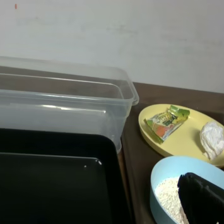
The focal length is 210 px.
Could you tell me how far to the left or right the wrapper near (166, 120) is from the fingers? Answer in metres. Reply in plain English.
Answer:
The off-center distance of the wrapper near (166, 120) from the gripper centerline is 0.162 metres to the right.
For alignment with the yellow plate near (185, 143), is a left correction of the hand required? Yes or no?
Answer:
no
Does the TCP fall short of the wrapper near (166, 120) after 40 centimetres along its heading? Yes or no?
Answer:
no
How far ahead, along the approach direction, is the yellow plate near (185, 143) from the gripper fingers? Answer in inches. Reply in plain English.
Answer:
The approach-axis offset between the TCP and the yellow plate near (185, 143) is 9.8 inches.
